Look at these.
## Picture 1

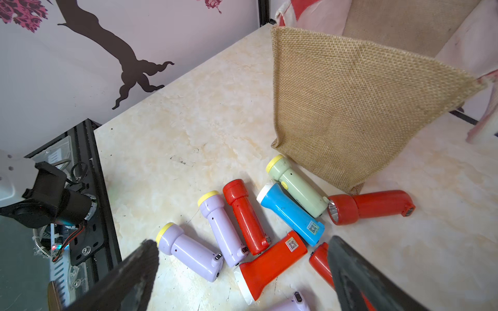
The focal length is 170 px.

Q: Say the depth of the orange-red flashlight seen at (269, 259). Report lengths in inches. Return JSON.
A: {"answer_in": 10.6}
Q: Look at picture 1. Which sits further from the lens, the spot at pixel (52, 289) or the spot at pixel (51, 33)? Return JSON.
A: {"answer": "spot at pixel (51, 33)"}
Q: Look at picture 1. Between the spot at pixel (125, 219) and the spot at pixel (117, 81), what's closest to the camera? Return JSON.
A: {"answer": "spot at pixel (125, 219)"}
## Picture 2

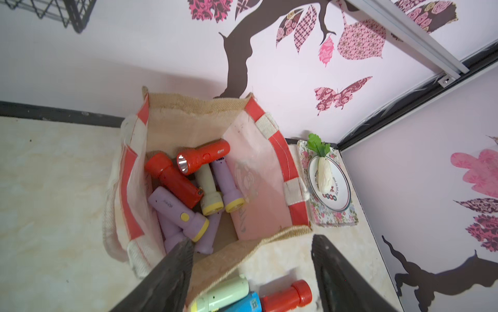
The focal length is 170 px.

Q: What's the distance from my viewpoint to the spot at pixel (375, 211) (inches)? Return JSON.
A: {"answer_in": 28.6}
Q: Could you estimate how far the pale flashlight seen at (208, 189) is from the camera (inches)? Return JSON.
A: {"answer_in": 14.6}
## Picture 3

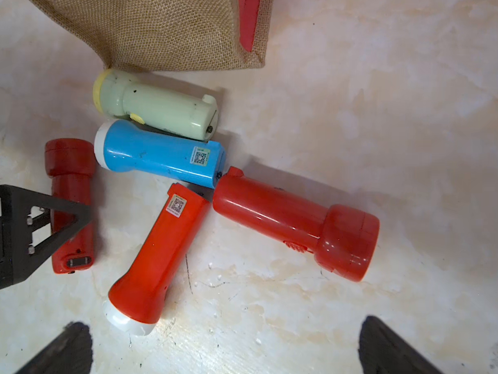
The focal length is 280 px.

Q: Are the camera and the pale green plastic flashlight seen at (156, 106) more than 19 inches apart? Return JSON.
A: {"answer": false}
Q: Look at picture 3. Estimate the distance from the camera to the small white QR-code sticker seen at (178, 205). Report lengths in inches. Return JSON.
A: {"answer_in": 9.1}
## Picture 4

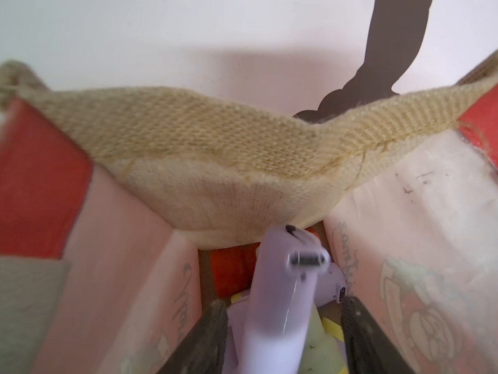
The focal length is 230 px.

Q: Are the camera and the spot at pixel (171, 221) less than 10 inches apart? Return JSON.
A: {"answer": true}
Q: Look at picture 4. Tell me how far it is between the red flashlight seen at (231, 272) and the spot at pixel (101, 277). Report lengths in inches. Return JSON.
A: {"answer_in": 5.8}
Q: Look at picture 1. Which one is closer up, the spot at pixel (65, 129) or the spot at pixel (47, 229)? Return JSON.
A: {"answer": "spot at pixel (47, 229)"}
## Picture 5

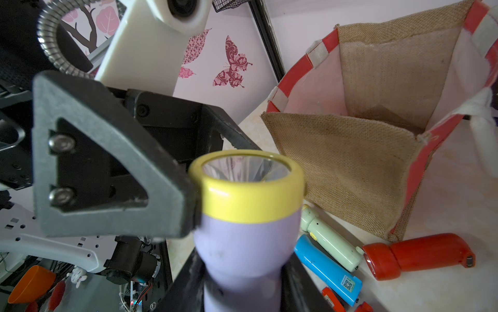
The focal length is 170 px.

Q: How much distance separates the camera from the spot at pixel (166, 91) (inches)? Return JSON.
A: {"answer_in": 5.1}
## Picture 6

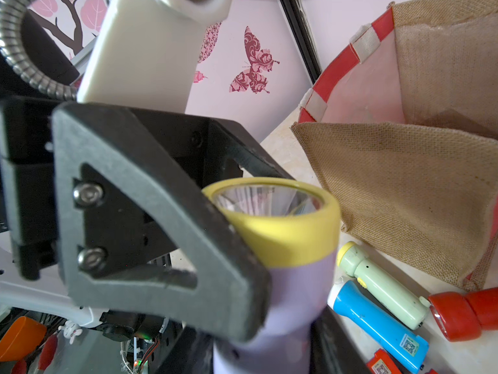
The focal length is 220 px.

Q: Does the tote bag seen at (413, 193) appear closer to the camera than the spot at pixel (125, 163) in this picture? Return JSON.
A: {"answer": false}
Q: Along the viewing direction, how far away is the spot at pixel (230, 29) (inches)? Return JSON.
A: {"answer_in": 23.4}
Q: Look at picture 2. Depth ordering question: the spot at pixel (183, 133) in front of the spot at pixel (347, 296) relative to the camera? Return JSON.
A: {"answer": false}
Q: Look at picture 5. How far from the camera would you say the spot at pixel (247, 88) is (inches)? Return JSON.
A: {"answer_in": 30.0}
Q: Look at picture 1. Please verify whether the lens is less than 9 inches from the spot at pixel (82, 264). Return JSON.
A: {"answer": false}
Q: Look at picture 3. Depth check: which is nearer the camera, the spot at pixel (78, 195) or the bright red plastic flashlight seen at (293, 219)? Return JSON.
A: {"answer": "bright red plastic flashlight seen at (293, 219)"}
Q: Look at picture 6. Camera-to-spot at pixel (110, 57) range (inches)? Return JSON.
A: {"answer_in": 3.5}
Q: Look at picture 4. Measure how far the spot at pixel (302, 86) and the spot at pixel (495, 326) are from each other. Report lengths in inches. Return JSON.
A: {"answer_in": 9.5}
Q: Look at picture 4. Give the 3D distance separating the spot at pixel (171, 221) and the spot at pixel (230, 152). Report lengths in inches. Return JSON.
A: {"answer_in": 3.7}
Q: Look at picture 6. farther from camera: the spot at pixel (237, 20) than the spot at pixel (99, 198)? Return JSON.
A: {"answer": true}
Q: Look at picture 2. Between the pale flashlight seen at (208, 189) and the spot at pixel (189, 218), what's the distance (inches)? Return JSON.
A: {"answer_in": 2.5}
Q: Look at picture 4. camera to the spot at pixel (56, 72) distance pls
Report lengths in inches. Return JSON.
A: {"answer_in": 10.2}
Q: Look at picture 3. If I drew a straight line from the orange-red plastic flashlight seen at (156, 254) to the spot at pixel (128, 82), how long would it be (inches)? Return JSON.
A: {"answer_in": 6.0}
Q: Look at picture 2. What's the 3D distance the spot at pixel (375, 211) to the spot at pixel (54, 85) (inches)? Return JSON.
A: {"answer_in": 41.4}
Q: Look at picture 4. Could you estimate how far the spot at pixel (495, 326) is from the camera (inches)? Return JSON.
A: {"answer_in": 4.7}
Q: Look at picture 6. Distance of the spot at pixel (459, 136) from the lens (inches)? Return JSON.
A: {"answer_in": 5.6}
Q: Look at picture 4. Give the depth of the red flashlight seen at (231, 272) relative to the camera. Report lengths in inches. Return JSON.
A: {"answer_in": 9.2}
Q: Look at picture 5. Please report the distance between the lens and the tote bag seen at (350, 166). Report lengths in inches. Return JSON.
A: {"answer_in": 9.1}
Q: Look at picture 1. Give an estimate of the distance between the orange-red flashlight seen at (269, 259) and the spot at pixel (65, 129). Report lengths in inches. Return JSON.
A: {"answer_in": 27.6}
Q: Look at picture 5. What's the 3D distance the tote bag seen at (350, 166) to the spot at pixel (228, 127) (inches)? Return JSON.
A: {"answer_in": 7.3}
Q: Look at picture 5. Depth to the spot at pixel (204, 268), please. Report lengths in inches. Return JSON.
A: {"answer_in": 3.0}
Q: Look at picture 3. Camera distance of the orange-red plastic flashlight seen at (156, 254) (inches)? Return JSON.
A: {"answer_in": 8.9}
